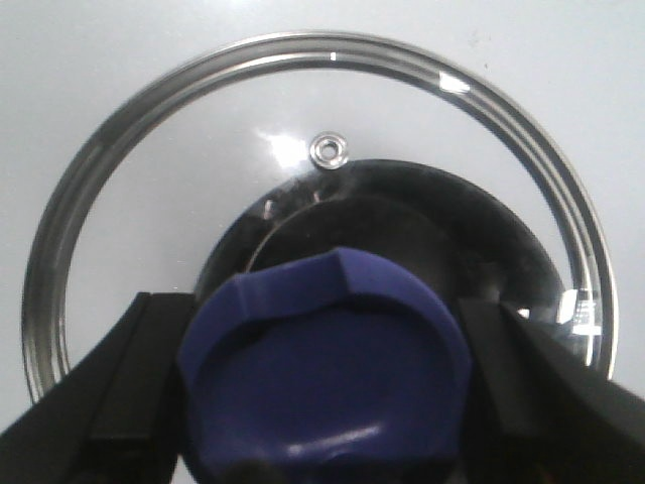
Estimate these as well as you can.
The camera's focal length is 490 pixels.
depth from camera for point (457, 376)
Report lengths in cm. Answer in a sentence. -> As far as I can tell, point (457, 376) is 9.1 cm from the camera.
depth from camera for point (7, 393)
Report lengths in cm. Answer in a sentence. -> As far as I can tell, point (7, 393) is 29.8 cm from the camera.
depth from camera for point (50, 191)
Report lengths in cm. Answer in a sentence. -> As far as I can tell, point (50, 191) is 29.7 cm from the camera.
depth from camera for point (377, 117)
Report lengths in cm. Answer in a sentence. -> As far as I can tell, point (377, 117) is 28.2 cm from the camera.
